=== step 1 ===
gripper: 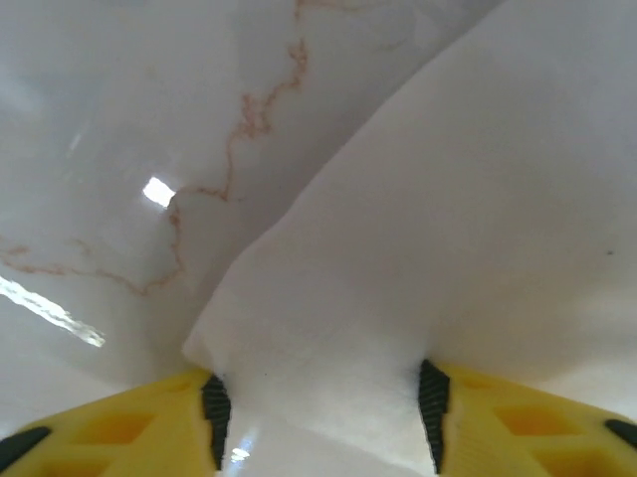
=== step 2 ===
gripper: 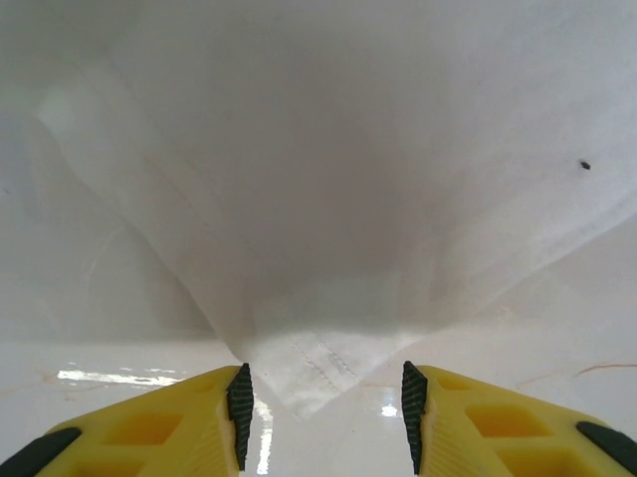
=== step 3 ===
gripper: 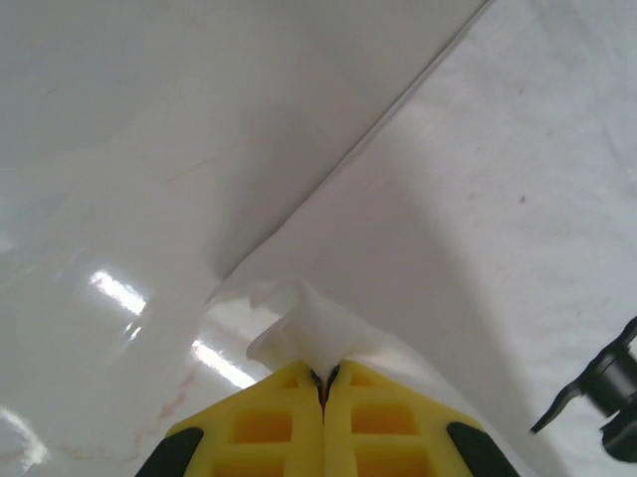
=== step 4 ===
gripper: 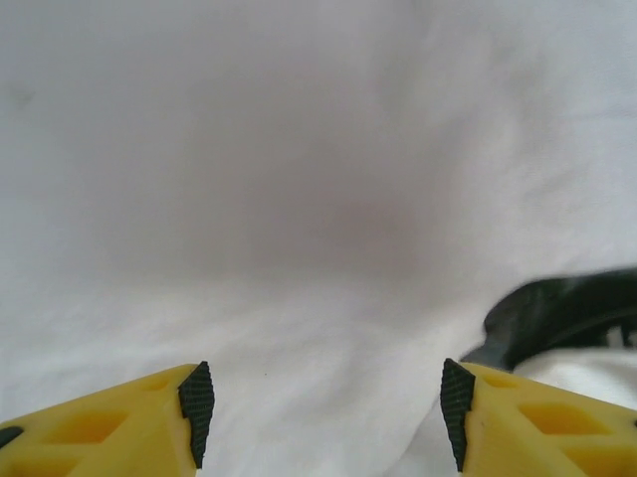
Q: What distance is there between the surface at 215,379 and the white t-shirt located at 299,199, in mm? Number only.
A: 68
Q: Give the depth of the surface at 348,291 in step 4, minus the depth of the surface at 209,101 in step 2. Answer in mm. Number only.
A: 43
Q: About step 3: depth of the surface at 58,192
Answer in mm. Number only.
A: 179
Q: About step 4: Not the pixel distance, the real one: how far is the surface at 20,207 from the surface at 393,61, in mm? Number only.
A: 125
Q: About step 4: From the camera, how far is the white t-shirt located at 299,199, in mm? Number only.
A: 117
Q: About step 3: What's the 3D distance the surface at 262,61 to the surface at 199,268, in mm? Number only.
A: 103
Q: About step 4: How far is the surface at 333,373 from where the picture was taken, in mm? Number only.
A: 127
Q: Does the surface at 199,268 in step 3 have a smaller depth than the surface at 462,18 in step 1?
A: no
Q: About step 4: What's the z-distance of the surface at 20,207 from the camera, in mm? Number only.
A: 126
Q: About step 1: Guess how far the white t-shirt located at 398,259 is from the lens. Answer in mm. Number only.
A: 78
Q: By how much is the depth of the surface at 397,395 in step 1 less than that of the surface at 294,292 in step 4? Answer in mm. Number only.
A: 30
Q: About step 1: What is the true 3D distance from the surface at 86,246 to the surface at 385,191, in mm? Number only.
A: 60
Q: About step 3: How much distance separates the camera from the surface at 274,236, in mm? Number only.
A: 195
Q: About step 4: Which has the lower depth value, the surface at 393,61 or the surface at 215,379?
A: surface at 393,61
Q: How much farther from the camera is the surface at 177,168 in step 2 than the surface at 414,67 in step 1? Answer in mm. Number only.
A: 20
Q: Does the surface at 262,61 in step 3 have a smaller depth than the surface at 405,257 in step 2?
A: no
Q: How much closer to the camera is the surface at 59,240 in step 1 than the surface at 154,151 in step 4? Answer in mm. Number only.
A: 42
